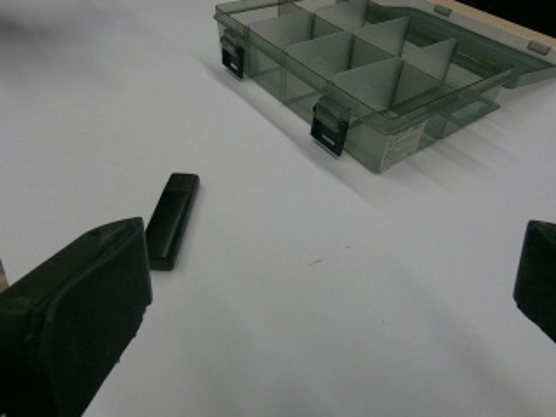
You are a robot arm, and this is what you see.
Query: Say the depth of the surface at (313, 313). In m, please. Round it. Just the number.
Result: 0.17
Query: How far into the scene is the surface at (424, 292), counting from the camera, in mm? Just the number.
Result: 175
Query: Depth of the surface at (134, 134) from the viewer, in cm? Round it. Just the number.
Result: 25
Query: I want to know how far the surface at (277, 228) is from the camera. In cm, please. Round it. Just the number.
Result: 20
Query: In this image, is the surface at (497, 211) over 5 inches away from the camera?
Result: Yes.
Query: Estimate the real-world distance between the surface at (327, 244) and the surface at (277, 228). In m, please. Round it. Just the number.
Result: 0.03
